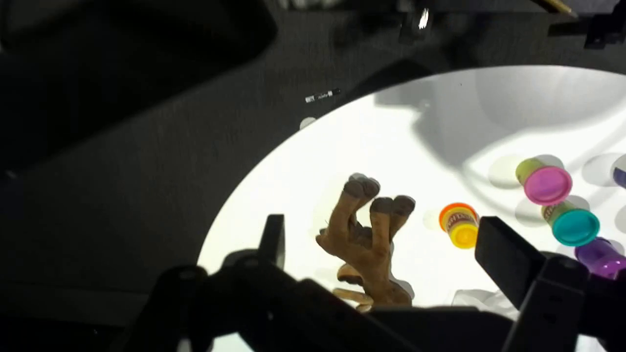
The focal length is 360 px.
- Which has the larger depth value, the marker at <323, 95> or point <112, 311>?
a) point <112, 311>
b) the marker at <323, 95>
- a) point <112, 311>
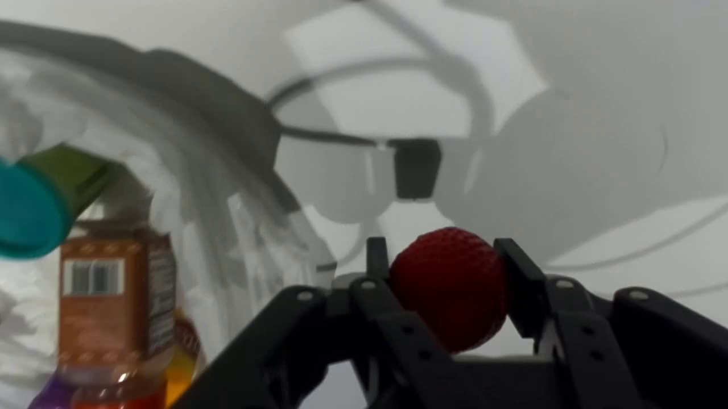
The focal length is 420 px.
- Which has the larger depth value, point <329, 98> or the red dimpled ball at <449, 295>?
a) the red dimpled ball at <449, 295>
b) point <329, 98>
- b) point <329, 98>
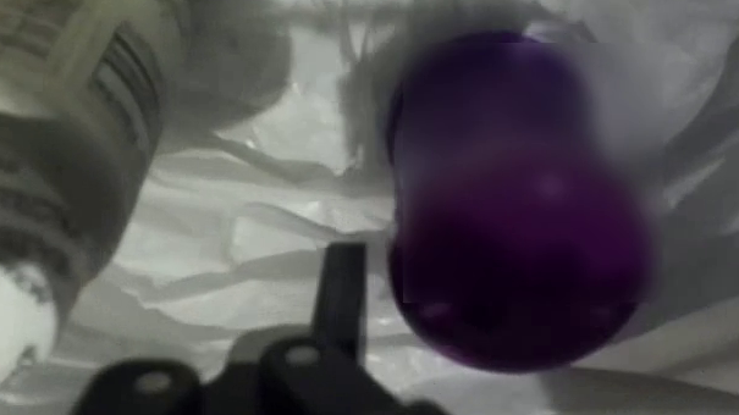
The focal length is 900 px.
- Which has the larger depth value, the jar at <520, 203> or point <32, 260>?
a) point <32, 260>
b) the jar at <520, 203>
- b) the jar at <520, 203>
